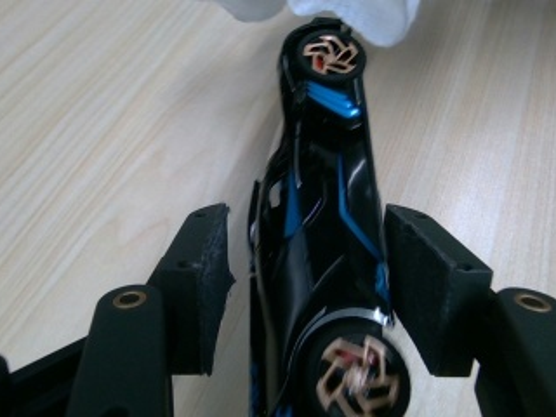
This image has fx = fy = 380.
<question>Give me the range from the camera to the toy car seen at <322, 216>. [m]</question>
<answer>0.084 meters.</answer>
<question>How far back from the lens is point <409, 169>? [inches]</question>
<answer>6.8 inches.</answer>
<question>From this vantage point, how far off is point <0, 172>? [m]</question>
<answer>0.178 meters.</answer>
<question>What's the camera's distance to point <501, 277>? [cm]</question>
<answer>14.9 centimeters.</answer>
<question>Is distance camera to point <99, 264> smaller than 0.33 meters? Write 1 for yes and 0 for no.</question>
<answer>1</answer>
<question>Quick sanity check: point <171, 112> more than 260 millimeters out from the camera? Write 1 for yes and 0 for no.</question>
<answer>0</answer>
